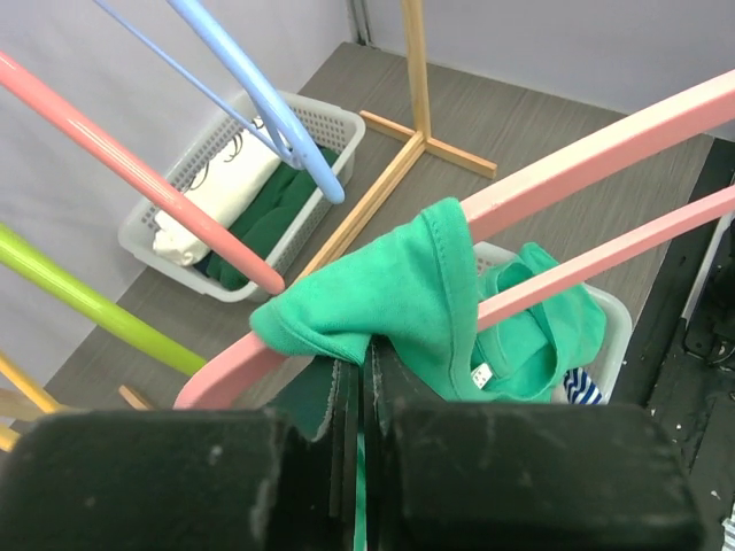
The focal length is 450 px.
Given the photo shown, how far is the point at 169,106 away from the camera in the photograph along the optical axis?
26.43 inches

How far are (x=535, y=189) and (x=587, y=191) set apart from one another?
25.00 inches

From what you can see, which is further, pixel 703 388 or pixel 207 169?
pixel 207 169

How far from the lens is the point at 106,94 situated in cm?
59.0

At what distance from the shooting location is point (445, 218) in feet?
0.344

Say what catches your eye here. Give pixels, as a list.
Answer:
- pink hanger [597, 149]

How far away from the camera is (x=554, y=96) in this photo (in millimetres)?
775

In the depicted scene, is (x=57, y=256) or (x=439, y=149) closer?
(x=57, y=256)

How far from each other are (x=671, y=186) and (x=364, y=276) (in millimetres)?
713

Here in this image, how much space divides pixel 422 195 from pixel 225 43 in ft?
1.762

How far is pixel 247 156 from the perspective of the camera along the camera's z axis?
682mm

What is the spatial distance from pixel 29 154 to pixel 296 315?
60.9cm

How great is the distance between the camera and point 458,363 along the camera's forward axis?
0.132 meters

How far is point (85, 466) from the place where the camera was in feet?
0.103

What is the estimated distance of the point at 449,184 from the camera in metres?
0.725

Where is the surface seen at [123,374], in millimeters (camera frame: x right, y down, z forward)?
(-368, 145, 671)

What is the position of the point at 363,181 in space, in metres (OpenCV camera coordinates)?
(-0.009, -0.161, 0.756)
